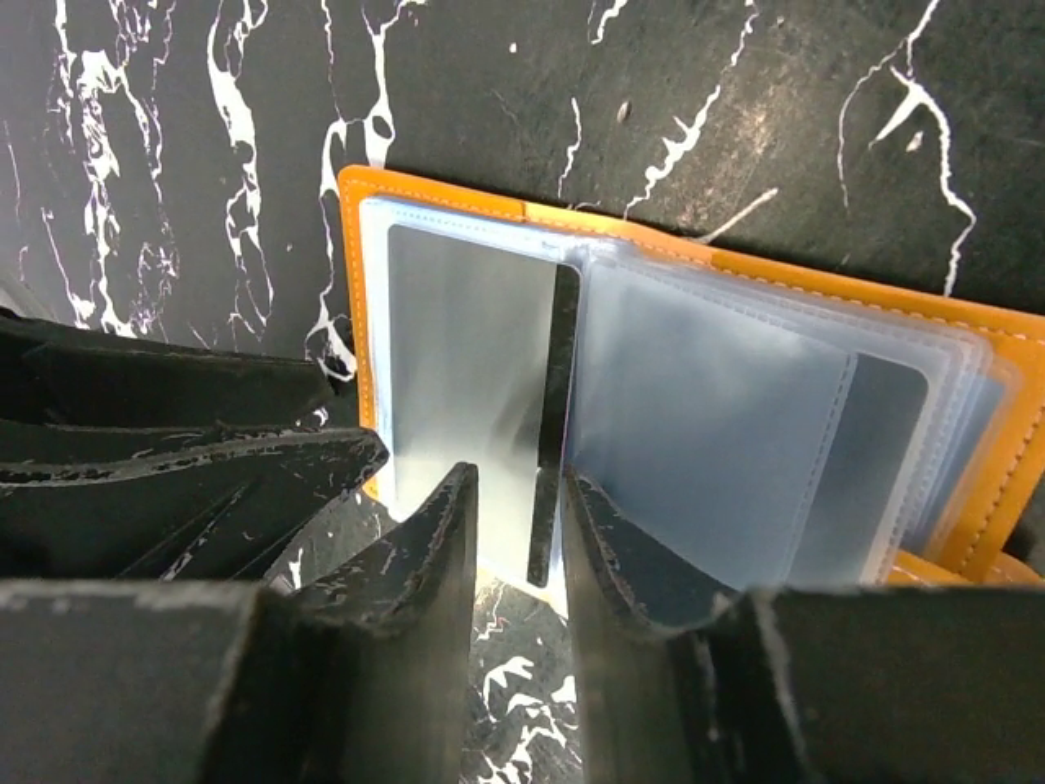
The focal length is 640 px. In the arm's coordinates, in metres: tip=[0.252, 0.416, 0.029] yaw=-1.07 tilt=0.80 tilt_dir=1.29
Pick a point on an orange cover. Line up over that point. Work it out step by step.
Orange cover: at (1003, 485)
Going straight down, the gripper lands at: (536, 472)
Gap right in the image ≈ 0.089 m
Gap up in the image ≈ 0.020 m (as if seen from straight overhead; perspective puts the point's pixel below the landing spot)
Image right, in the arm's axes = (cos(yaw), sin(yaw)) = (cos(-1.07), sin(-1.07)) = (0.480, -0.877)
Image up, in the arm's axes = (-sin(yaw), cos(yaw)) = (0.877, 0.480)
Move = gap right · image right + gap up · image up = 0.089 · (0.480, -0.877) + 0.020 · (0.877, 0.480) = (0.060, -0.068) m
Target = tip + move = (0.252, 0.416) + (0.060, -0.068) = (0.312, 0.348) m
Length of the move = √(0.060² + (-0.068)²) = 0.091 m
Lined up before moving (within 0.02 m)? 0.091 ≥ 0.02, so no
